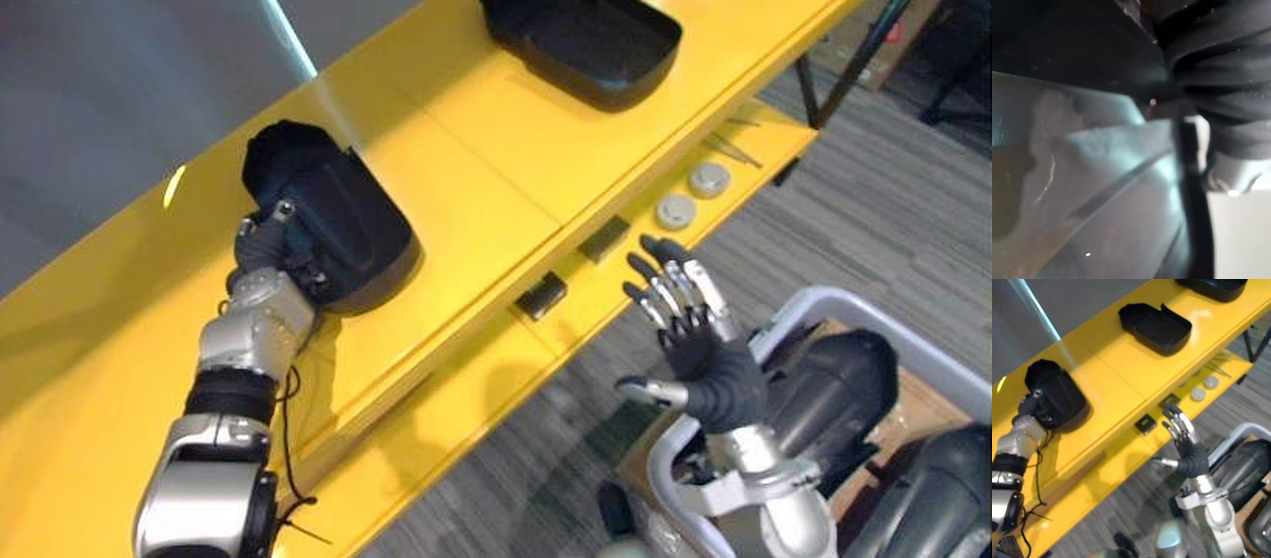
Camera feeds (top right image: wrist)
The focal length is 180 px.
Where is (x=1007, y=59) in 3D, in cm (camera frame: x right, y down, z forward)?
(-4.4, -2.8, 6.0)

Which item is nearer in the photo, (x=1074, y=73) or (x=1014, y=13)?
(x=1014, y=13)

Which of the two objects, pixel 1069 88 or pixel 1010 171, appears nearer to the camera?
pixel 1010 171

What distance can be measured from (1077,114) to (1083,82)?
0.053 feet

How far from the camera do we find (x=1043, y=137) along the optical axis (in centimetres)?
7.2

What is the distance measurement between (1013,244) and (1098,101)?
0.08 meters

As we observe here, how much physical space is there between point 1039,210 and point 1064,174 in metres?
0.02

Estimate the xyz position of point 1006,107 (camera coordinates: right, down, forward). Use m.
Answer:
(-0.046, -0.012, 0.062)

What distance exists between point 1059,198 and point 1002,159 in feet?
0.09

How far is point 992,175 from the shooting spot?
0.202 feet

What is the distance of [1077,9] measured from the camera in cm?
4.8

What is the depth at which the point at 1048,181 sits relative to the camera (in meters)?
0.07

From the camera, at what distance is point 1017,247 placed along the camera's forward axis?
7.4 centimetres

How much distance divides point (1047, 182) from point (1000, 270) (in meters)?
0.04

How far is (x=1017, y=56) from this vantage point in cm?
6.0

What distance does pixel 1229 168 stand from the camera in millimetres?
142

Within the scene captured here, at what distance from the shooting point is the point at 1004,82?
0.06 metres

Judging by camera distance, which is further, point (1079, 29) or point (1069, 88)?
point (1069, 88)

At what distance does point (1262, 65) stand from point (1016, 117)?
9.1 centimetres

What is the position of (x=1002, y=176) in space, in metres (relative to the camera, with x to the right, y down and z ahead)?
(-0.047, 0.014, 0.061)

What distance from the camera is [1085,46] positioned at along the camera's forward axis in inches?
2.50
